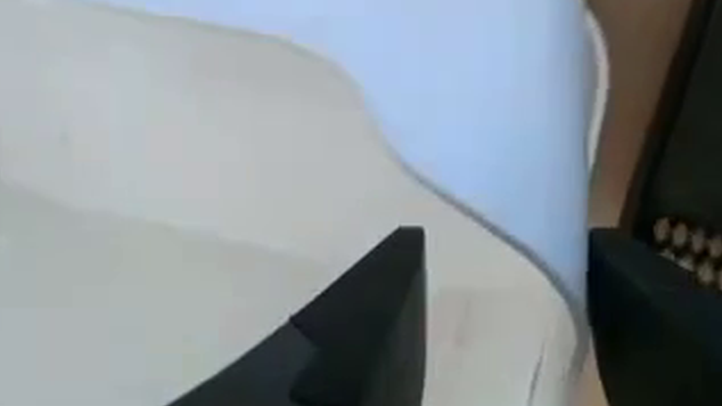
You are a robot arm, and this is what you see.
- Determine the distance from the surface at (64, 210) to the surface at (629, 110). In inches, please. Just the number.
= 7.5
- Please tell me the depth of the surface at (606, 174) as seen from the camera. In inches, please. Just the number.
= 10.8
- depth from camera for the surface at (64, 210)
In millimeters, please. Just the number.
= 202
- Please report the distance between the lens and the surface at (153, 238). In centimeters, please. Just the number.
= 20.0
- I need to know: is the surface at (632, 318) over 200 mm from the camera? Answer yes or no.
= No.
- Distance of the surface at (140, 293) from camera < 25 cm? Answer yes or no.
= Yes.
